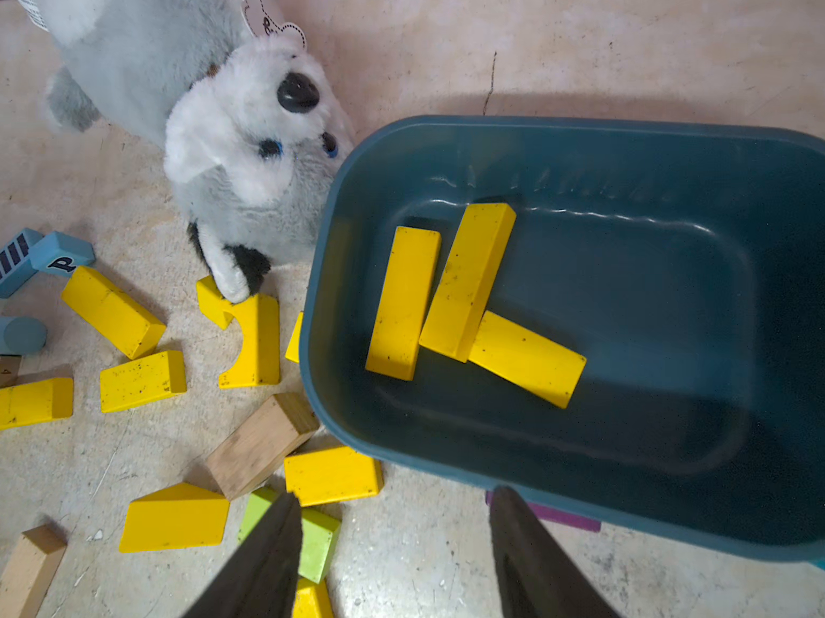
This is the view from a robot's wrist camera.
forward gap from fingertips along the gripper's axis to the long yellow block at x=486, y=226 ... 6.1 inches
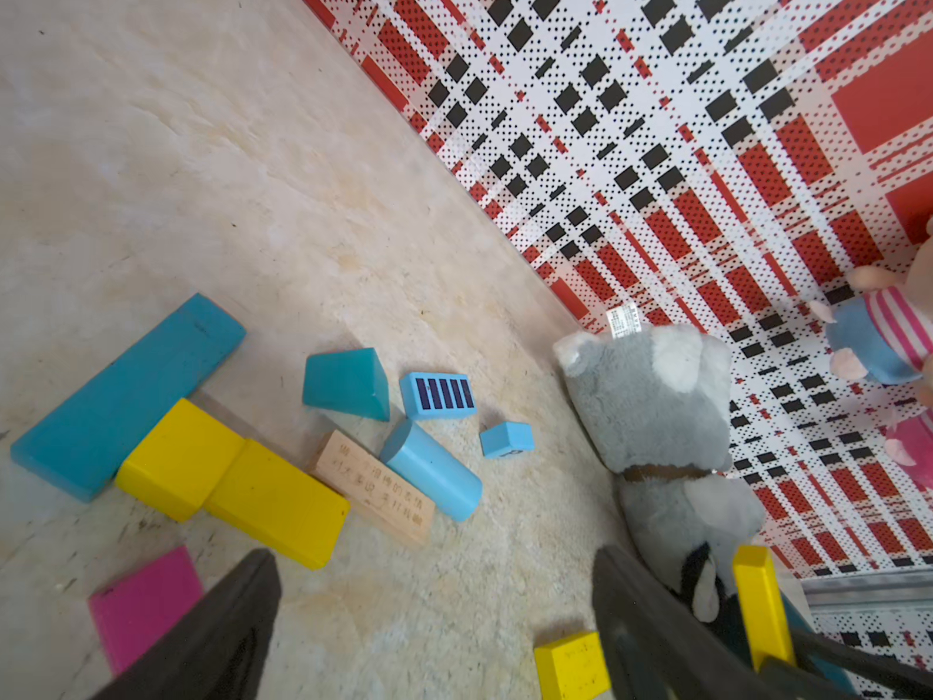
forward gap from fingertips along the gripper's axis to the yellow bar at x=758, y=590 ... 2.8 inches
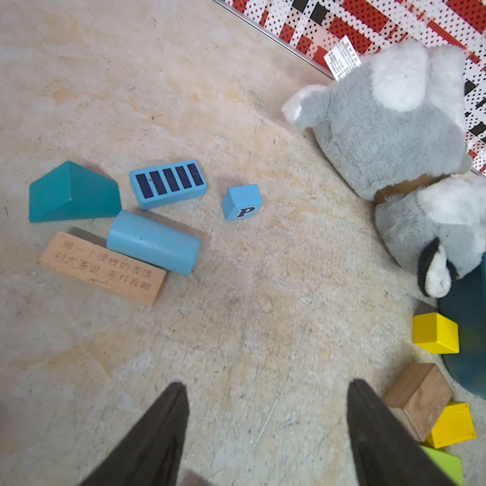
forward gap from fingertips along the gripper's axis to the fluffy grey plush toy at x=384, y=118 ... 8.4 inches
